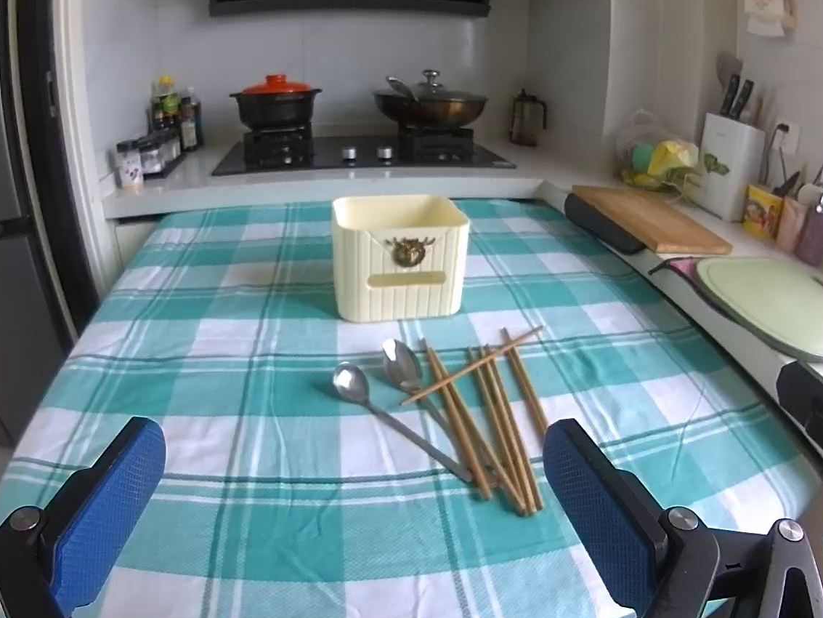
If you stood in front of the camera facing into its lens, which hand would be on the side of the wooden board at (x=661, y=227): right or left?
=> Left.
To retreat from the wooden board at (x=661, y=227), should a gripper at the image's centre head right or left in the picture?
=> Left.
